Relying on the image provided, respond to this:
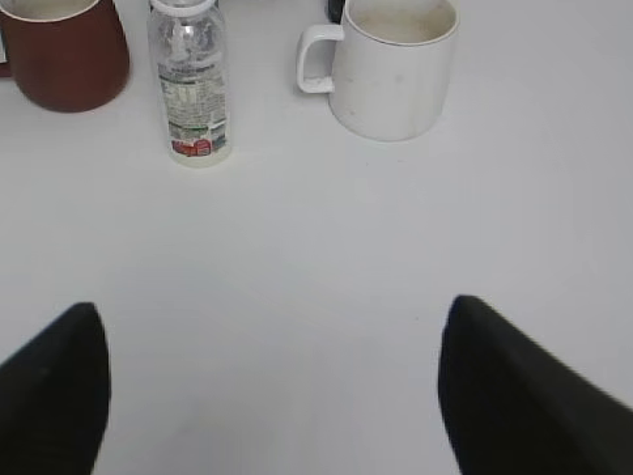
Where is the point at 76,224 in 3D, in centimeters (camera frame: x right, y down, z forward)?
(-16.0, -0.9, 42.1)

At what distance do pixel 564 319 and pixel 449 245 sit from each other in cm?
8.1

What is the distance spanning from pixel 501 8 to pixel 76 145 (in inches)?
15.40

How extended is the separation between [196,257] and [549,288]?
0.22 meters

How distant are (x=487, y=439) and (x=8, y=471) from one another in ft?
0.22

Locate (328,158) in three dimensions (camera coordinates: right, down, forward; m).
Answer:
(0.009, -0.057, 0.467)

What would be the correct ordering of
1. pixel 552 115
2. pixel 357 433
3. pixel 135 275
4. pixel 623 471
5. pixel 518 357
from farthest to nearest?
pixel 552 115, pixel 135 275, pixel 357 433, pixel 518 357, pixel 623 471

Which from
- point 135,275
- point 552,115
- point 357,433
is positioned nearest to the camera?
point 357,433

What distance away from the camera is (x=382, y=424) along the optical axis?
353 mm

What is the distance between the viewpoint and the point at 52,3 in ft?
1.59

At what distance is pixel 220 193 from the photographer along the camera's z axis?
17.47 inches

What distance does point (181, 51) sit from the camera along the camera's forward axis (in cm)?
38.4

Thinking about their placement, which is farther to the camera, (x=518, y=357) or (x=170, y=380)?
(x=170, y=380)

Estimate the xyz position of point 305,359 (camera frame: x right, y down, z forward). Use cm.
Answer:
(-0.7, 7.0, 37.2)

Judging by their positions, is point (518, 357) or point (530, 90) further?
point (530, 90)

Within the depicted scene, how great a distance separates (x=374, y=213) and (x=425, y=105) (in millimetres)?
93

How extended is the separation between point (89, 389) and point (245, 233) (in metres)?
0.32

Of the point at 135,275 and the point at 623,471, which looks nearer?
the point at 623,471

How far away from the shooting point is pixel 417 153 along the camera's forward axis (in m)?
0.47

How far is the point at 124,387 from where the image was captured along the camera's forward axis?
356 mm

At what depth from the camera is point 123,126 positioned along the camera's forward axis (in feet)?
1.57

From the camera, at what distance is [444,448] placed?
13.66 inches

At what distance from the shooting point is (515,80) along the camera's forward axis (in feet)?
1.73
